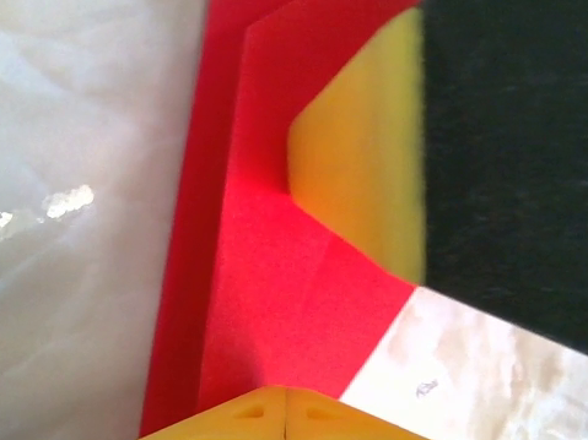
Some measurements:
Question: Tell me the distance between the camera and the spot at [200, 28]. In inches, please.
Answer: 4.1

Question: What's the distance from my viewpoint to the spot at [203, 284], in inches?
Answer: 4.0

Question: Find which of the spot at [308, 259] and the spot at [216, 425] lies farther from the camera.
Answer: spot at [308, 259]

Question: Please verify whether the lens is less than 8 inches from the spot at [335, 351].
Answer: yep

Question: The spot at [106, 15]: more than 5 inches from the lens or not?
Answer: nope

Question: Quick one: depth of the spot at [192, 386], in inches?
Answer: 3.9

